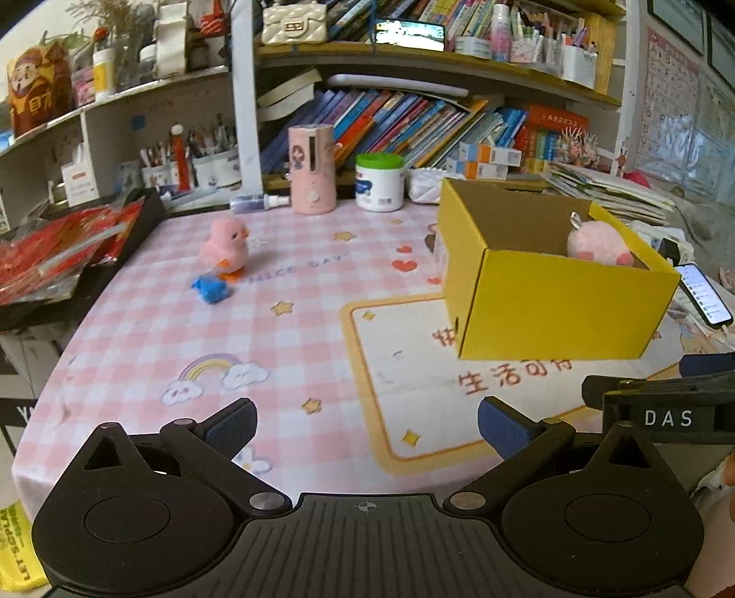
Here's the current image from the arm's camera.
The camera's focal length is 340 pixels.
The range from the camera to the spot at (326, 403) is 283 millimetres.
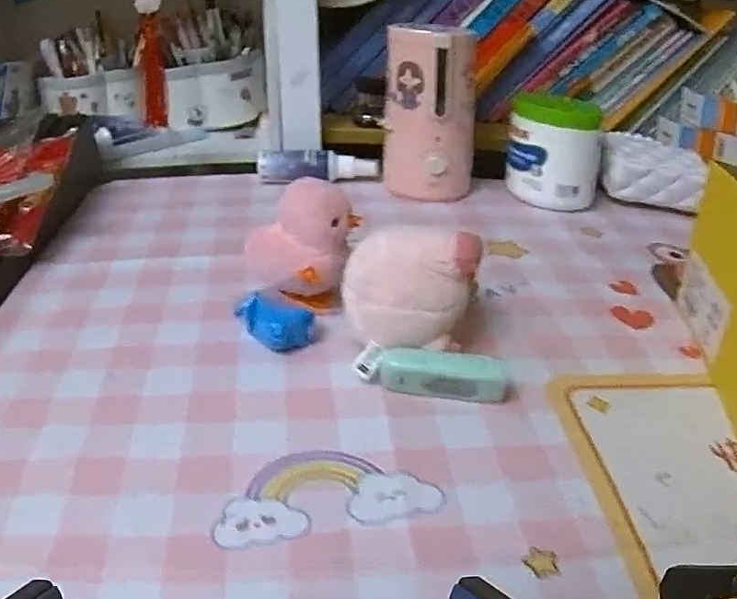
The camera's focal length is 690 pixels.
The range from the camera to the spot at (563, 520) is 304 millimetres.
